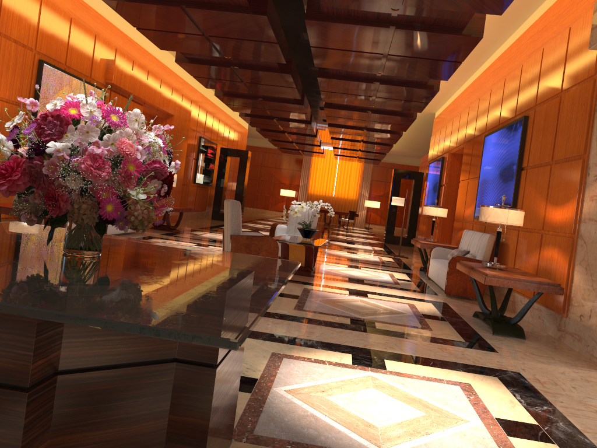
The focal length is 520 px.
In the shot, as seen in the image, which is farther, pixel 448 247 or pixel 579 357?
pixel 448 247

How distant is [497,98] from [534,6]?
1.71m

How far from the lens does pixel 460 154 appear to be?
481 inches

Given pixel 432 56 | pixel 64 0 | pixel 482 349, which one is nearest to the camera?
pixel 482 349

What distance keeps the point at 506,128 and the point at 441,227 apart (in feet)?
16.0

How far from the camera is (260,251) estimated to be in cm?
590

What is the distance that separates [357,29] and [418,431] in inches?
202

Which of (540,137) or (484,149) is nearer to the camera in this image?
(540,137)

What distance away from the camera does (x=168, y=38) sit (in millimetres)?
8022

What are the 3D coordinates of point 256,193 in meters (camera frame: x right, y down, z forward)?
(-2.39, -0.56, 29.26)

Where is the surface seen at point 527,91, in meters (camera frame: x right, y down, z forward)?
(3.15, -1.54, 7.10)

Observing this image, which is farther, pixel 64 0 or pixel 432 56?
pixel 64 0

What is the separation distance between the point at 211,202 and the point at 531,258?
43.8 ft

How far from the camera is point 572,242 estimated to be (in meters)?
5.16

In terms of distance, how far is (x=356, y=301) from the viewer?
5.89 meters

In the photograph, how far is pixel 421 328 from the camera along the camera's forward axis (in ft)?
16.2

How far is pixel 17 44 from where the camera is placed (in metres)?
6.94

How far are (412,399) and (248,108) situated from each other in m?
11.4

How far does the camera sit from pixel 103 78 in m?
9.37

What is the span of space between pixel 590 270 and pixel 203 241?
7.17 metres

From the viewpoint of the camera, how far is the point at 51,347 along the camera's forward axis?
141 cm

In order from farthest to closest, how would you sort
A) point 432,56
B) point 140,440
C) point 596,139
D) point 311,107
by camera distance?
point 311,107, point 432,56, point 596,139, point 140,440

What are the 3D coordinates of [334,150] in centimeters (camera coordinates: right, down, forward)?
(150, -219, 2129)
